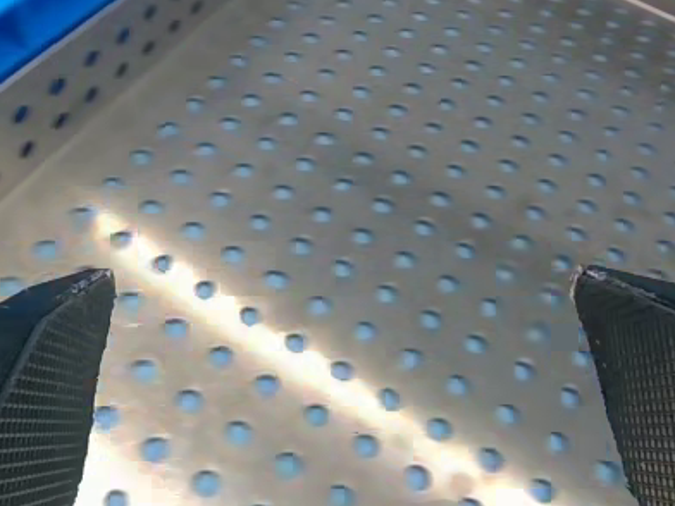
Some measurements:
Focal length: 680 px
Input: If you measured straight from the surface at 128,348 to the surface at 2,155 with a ruler, what would you get?
A. 0.072 m B. 0.150 m C. 0.104 m
Output: A
Input: Tell me how far into the scene the surface at 2,155 sits, measured from the camera.
A. 0.668 m B. 0.201 m C. 0.367 m D. 1.218 m
Output: B
Input: Between the surface at 131,217 and the surface at 226,93, what's the distance?
A. 0.041 m B. 0.071 m
Output: B
Input: From the camera, how far is the surface at 128,348?
A. 0.046 m B. 0.096 m C. 0.199 m
Output: C
Input: In this picture, how far from the camera is the surface at 543,376?
A. 0.044 m B. 0.076 m C. 0.232 m D. 0.133 m
Output: C
Input: how far the surface at 543,376 from the surface at 474,166
A. 0.205 m B. 0.136 m C. 0.090 m D. 0.309 m
Output: C
Input: What's the camera depth reading for the surface at 131,217?
A. 0.834 m B. 0.223 m C. 0.347 m D. 0.538 m
Output: B
Input: Depth estimate for the surface at 474,166, please.
A. 0.280 m B. 0.489 m
Output: A
